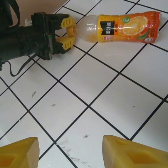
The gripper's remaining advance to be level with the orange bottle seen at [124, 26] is 10.7in.
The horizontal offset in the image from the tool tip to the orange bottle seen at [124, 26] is 4.7in right.
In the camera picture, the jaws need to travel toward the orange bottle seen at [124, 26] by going up.
